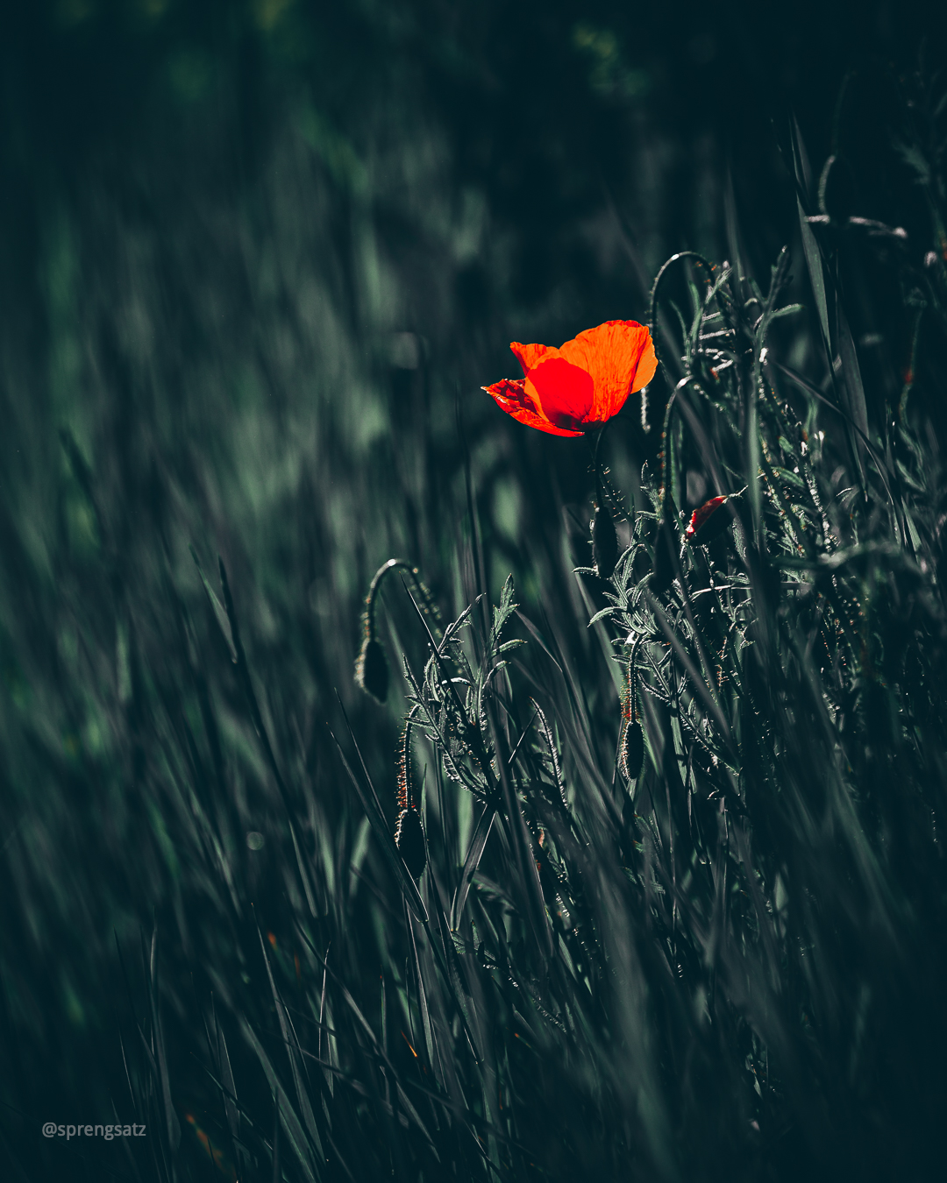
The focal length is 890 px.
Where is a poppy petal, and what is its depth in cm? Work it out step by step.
Location: (523, 406)
Edge pixels: (484, 386), (581, 435)
Span in pixels = sqrt((581 - 484)^2 + (435 - 386)^2) = 109 px
Real span ≈ 4.0 cm
Distance = focal length * real span / span in pixels = 890 * 4.0 / 109 = 32.7 cm
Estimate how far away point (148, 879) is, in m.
0.43
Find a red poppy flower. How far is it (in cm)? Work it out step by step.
Location: (578, 378)
Edge pixels: (502, 408), (653, 348)
Span in pixels = sqrt((653 - 502)^2 + (408 - 348)^2) = 162 px
Real span ≈ 5.7 cm
Distance = focal length * real span / span in pixels = 890 * 5.7 / 162 = 31.3 cm
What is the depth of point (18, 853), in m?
0.47
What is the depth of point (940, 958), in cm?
25.2
